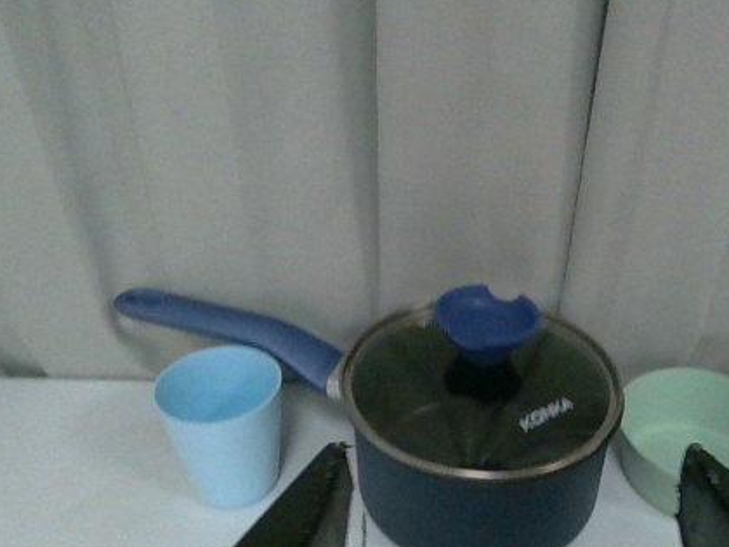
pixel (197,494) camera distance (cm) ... 45.8
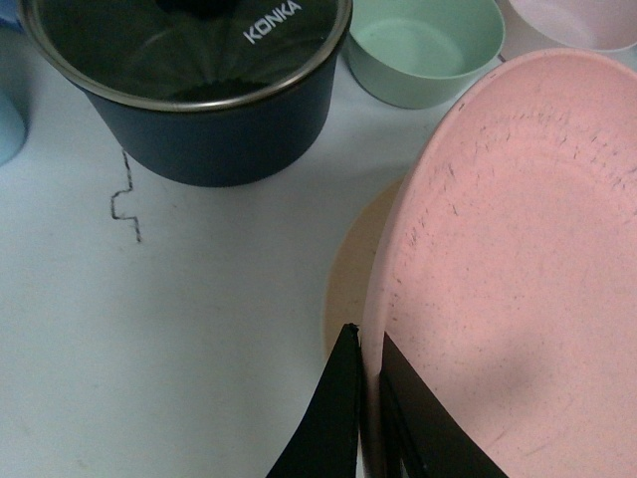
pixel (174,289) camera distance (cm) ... 23.8
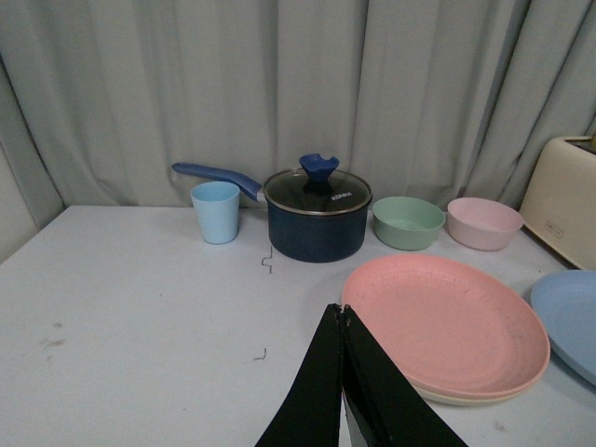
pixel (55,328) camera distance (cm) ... 44.4
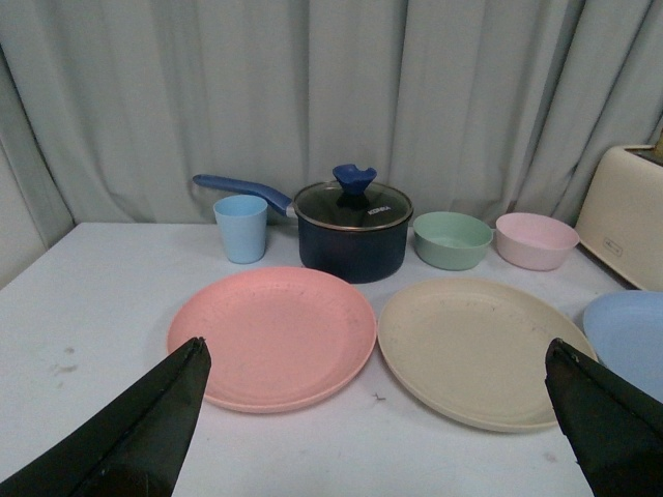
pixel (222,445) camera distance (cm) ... 35.9
